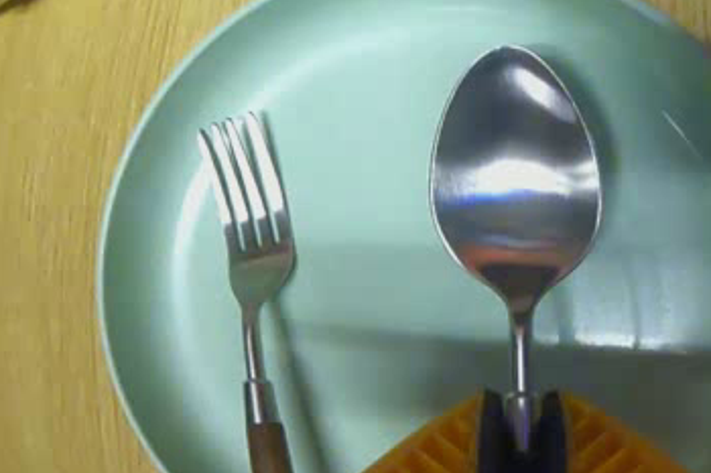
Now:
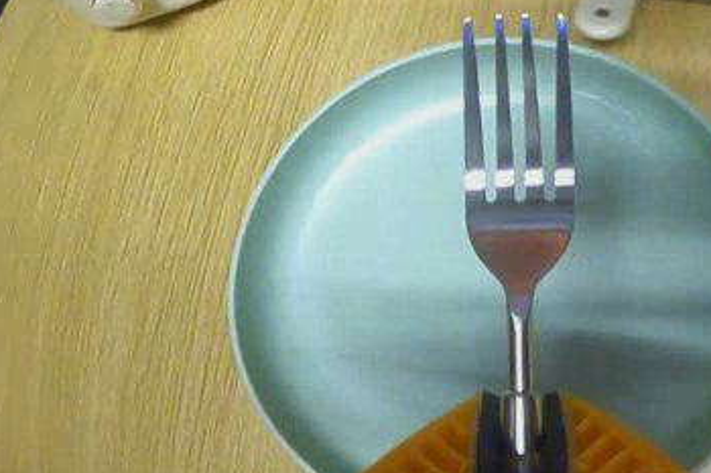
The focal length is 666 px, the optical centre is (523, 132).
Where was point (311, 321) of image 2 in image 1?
[199, 345]
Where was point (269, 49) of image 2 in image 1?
[130, 8]
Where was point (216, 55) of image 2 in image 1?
[78, 25]
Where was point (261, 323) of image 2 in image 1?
[138, 355]
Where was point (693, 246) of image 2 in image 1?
[679, 205]
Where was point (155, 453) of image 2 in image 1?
out of view
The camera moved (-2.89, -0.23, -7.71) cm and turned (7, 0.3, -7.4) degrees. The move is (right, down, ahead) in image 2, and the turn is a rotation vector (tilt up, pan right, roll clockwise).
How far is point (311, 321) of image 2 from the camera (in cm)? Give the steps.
Match in image 1: (199, 345)
Lens distortion: too large to triangulate
Depth ≈ 25.1 cm
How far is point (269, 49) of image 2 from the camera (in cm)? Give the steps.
Match in image 1: (130, 8)
Lens distortion: too large to triangulate
Depth ≈ 32.7 cm
